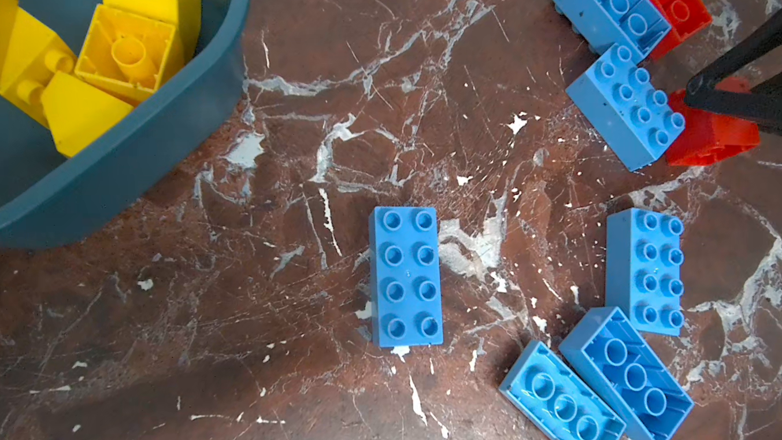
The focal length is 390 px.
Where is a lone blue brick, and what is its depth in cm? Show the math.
Position in the image: (406, 276)
Opposite edges: (370, 278), (440, 274)
Span in pixels = √((440 - 370)² + (278 - 274)²) = 70 px
Actual span ≈ 3.4 cm
Depth = focal length · actual span / span in pixels = 390 · 3.4 / 70 = 18.9 cm
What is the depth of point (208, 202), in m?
0.19
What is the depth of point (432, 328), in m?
0.18
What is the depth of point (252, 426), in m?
0.18
